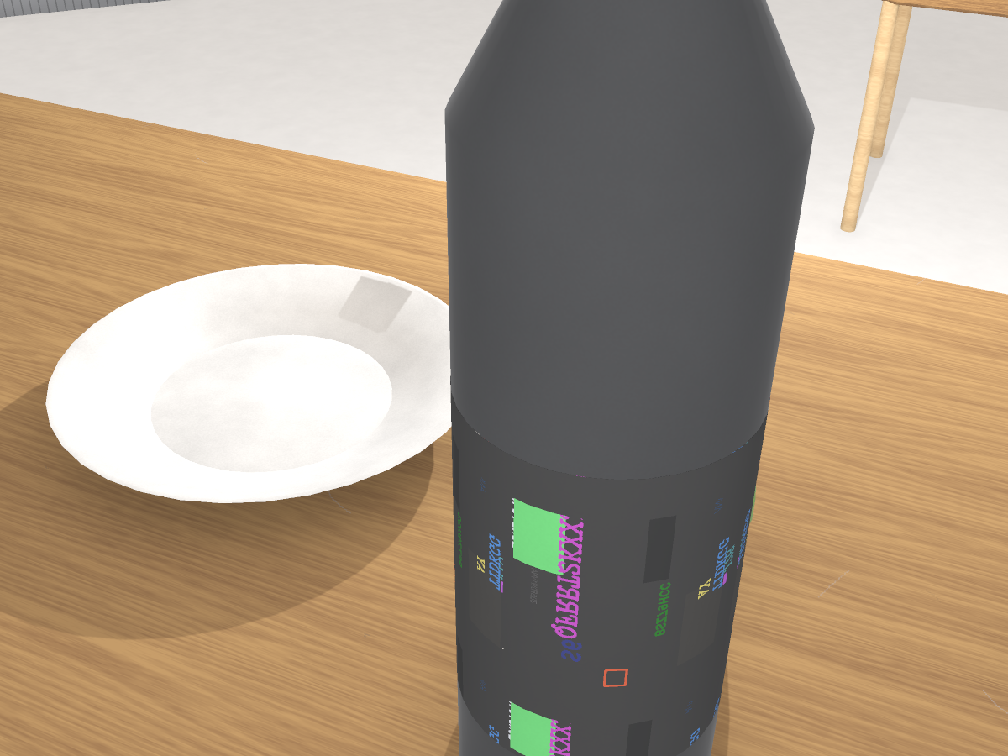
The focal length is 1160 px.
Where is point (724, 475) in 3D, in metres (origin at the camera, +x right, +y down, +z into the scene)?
(0.057, 0.025, 0.298)

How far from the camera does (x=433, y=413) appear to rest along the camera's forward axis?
54.6cm

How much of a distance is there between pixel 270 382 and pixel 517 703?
288 millimetres

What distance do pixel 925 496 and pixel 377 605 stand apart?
0.250 m

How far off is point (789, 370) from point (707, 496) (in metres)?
0.325

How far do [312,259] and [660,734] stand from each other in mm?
431

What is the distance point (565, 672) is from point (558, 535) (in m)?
0.050

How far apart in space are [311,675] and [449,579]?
7.2cm

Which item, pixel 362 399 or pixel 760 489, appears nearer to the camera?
pixel 760 489

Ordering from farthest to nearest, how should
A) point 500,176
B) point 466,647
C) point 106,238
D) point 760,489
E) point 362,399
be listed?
1. point 106,238
2. point 362,399
3. point 760,489
4. point 466,647
5. point 500,176

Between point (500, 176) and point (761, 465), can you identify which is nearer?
point (500, 176)

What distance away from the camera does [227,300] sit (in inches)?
24.92

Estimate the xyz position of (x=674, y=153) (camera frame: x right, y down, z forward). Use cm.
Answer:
(3.6, -4.7, 24.3)

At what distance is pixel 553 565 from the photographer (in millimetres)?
307

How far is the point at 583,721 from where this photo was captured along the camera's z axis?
338 millimetres

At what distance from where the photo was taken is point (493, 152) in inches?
10.03

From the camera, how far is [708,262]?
25.6cm

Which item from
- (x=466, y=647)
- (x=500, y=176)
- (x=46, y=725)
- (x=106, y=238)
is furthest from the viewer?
(x=106, y=238)

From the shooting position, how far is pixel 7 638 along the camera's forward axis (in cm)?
44.9

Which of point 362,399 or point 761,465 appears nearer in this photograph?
point 761,465

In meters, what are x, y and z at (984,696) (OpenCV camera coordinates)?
(0.177, 0.117, 0.429)

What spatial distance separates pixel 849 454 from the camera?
1.801 ft

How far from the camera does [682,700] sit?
0.343 m
